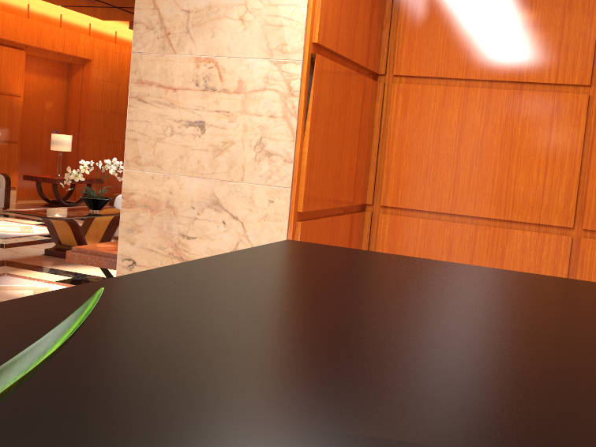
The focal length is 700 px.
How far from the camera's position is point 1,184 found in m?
11.1

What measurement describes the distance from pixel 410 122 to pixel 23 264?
4.58 metres

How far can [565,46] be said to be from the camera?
3830 millimetres

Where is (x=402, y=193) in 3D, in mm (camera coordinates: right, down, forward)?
(641, -185, 4237)

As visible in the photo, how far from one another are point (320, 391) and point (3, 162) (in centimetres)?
1250

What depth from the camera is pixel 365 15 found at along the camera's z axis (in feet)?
12.7

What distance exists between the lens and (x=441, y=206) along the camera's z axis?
4.15 meters

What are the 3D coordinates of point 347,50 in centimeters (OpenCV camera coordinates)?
(26, -91, 366)

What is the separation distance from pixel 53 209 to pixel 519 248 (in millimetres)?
5462

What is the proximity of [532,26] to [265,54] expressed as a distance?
5.34 feet

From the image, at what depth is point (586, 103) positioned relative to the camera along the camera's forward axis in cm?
381

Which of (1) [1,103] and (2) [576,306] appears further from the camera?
(1) [1,103]

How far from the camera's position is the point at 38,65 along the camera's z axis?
13.0 metres

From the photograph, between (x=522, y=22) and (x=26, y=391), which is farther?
(x=522, y=22)

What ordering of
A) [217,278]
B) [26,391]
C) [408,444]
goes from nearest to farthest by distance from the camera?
[408,444], [26,391], [217,278]

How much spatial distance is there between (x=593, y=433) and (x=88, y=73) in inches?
552

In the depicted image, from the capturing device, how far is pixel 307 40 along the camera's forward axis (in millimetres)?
3234

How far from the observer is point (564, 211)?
389cm

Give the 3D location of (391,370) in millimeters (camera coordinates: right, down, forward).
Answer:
(103, 163, 775)

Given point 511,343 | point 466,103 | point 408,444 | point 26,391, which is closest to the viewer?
point 408,444

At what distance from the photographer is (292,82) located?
3266 millimetres

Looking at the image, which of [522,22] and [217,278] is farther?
[522,22]

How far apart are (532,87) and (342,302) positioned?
10.6 feet
